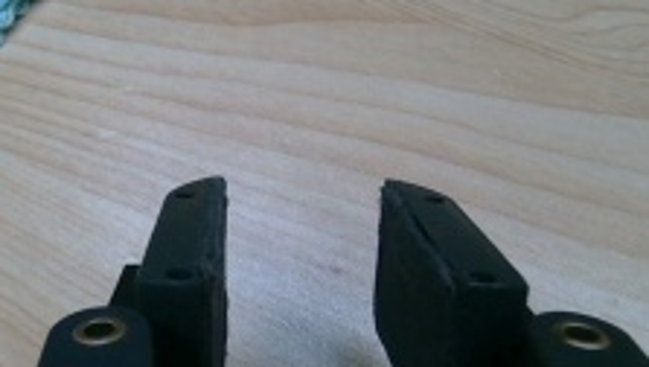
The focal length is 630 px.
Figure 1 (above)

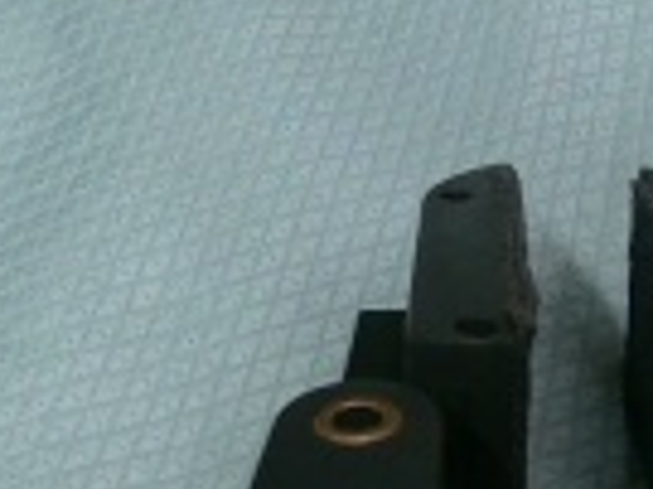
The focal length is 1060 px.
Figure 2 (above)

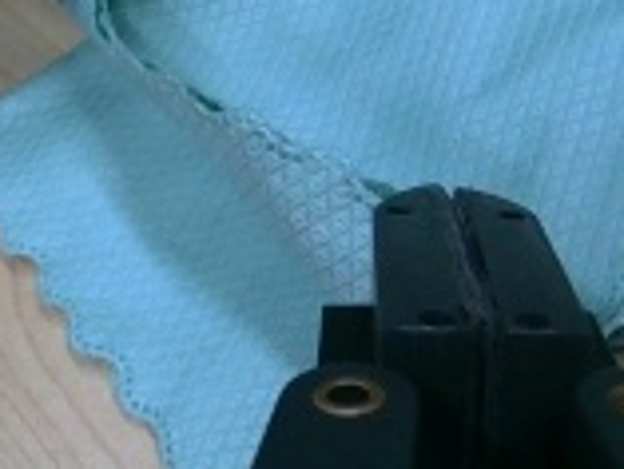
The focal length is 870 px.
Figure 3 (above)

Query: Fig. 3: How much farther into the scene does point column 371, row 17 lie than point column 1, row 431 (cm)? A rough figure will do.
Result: 2
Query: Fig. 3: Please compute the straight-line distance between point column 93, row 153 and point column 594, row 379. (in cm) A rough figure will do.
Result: 12
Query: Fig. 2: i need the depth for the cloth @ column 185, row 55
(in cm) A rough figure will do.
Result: 14
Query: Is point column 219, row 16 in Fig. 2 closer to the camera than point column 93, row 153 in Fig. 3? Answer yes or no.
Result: yes
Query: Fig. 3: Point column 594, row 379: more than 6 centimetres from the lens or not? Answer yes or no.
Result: yes
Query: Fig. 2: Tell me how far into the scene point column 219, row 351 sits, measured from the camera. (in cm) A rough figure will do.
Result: 10
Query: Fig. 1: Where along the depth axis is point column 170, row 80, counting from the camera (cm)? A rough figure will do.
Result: 16
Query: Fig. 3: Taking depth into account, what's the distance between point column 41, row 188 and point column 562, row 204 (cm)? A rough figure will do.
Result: 10
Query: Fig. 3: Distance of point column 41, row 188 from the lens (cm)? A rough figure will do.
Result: 17
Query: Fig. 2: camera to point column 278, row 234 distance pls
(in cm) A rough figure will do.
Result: 11
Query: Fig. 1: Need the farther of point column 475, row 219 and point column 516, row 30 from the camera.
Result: point column 516, row 30
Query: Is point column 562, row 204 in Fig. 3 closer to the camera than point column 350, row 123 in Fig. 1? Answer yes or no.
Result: yes
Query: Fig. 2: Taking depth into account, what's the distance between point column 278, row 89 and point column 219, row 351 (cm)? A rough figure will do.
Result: 4
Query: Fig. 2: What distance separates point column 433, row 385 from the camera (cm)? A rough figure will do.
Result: 7
